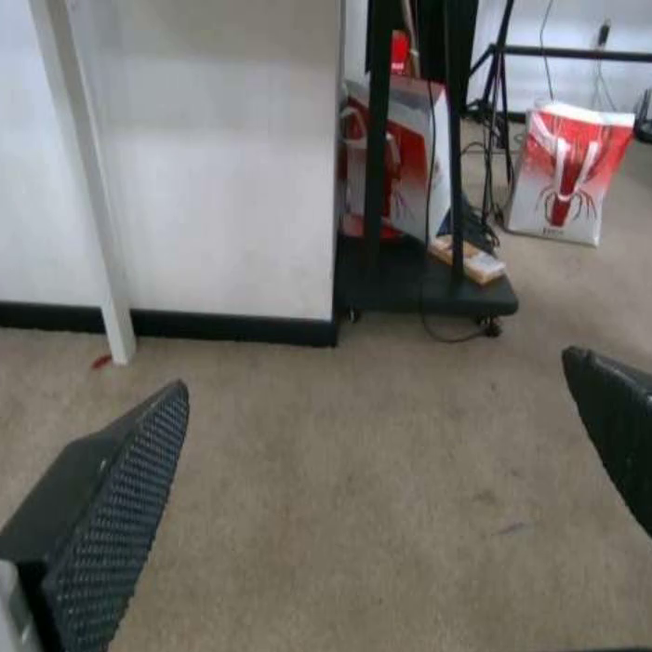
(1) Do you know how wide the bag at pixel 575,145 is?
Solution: 0.27 m.
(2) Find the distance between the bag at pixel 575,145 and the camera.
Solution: 1.37 m.
